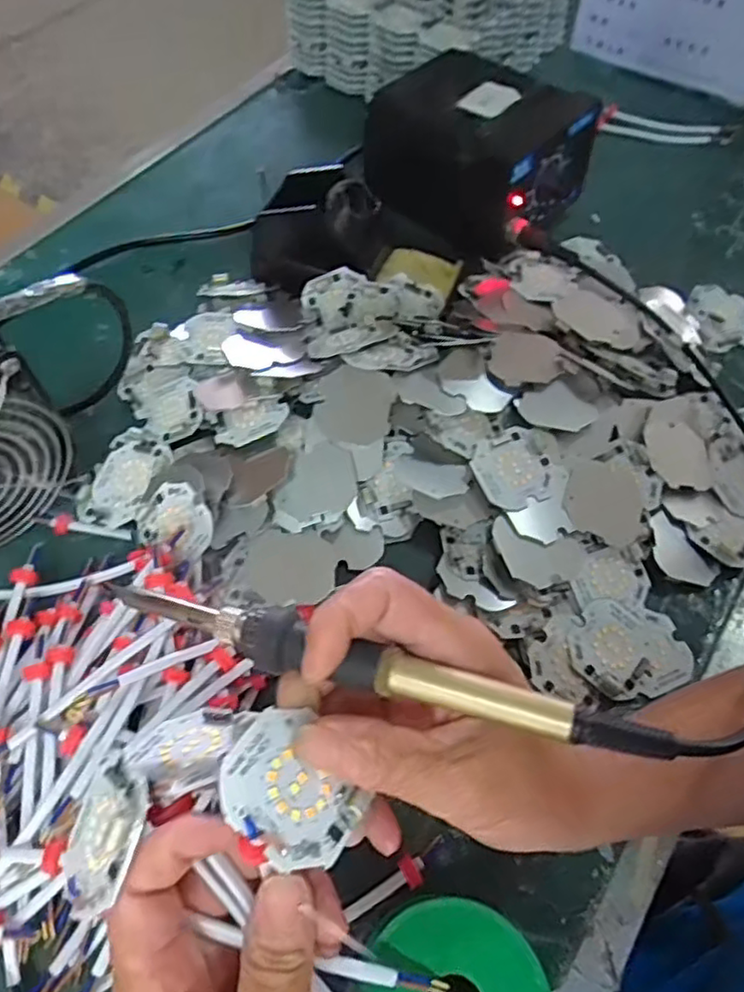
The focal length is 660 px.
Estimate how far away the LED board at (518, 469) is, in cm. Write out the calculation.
Edge pixels: (471, 469), (565, 469)
Physical size: about 5.5 cm
Apparent size = 565 - 471 = 94 px
Distance = focal length * physical size / apparent size = 660 * 5.5 / 94 = 38.6 cm
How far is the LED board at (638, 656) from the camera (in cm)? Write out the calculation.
Edge pixels: (568, 654), (692, 654)
Physical size: about 6.8 cm
Apparent size = 692 - 568 = 124 px
Distance = focal length * physical size / apparent size = 660 * 6.8 / 124 = 36.2 cm
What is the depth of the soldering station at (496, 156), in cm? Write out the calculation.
Edge pixels: (363, 156), (591, 156)
Physical size: about 17.9 cm
Apparent size = 591 - 363 = 228 px
Distance = focal length * physical size / apparent size = 660 * 17.9 / 228 = 51.8 cm
